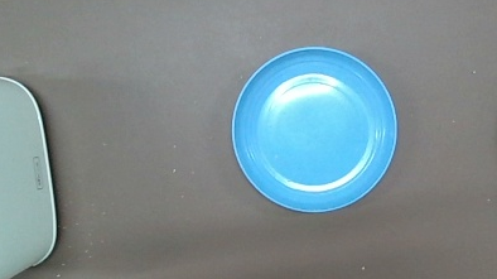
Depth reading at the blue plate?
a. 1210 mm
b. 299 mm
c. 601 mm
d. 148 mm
c.
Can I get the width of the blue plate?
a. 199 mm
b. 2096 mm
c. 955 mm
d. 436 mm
a.
